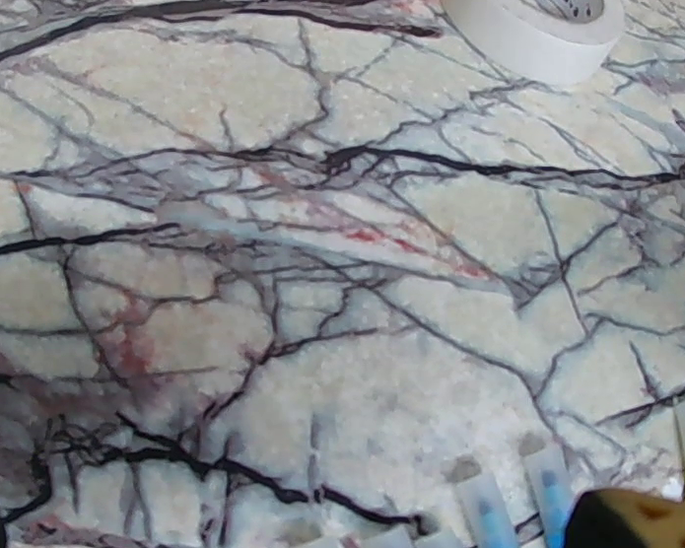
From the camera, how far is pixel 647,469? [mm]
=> 266 millimetres
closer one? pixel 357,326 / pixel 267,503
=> pixel 267,503
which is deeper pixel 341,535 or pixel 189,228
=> pixel 189,228
